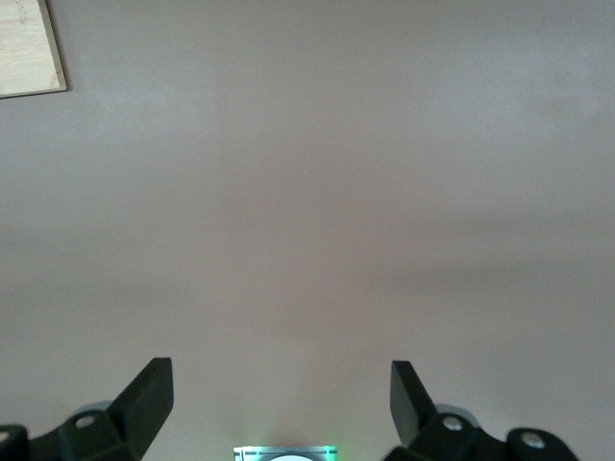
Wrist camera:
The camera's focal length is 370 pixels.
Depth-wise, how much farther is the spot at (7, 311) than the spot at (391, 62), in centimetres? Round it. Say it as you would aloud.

ten centimetres

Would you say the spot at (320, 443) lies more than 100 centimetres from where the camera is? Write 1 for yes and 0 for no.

0

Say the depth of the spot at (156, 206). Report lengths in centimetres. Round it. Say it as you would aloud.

fifty-nine centimetres

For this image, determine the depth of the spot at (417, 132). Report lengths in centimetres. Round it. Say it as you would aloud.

fifty-six centimetres

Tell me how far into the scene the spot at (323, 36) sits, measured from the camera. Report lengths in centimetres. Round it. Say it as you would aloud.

fifty-three centimetres

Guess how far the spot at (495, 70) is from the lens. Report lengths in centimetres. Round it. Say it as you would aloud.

fifty-four centimetres

